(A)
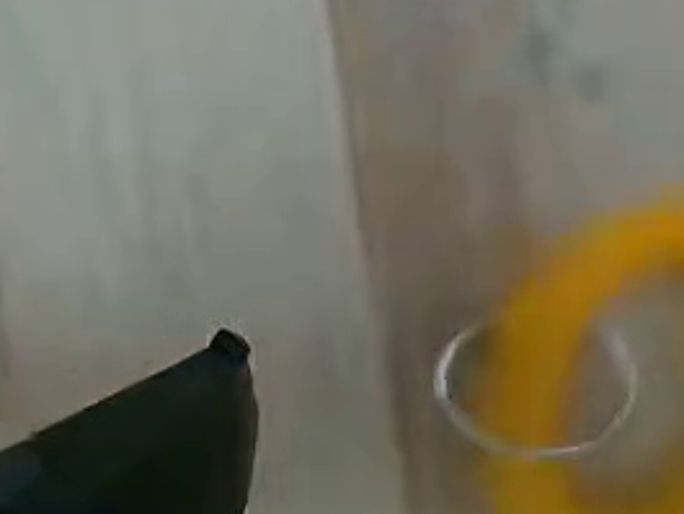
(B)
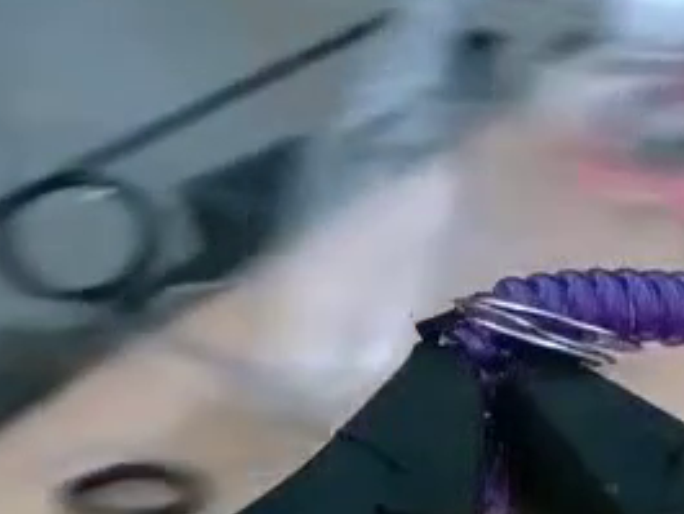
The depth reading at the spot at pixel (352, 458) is 0.073 m.
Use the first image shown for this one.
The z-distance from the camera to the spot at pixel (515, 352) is 0.130 m.
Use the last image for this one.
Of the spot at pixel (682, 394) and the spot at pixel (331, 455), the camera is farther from the spot at pixel (682, 394).
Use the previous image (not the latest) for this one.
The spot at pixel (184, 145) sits 0.127 m from the camera.
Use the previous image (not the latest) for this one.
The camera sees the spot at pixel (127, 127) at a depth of 0.126 m.
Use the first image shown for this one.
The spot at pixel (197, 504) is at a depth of 0.092 m.
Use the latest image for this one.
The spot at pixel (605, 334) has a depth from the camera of 0.093 m.
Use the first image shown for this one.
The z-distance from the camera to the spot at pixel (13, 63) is 0.125 m.
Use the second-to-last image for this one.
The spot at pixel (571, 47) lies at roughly 0.135 m from the camera.
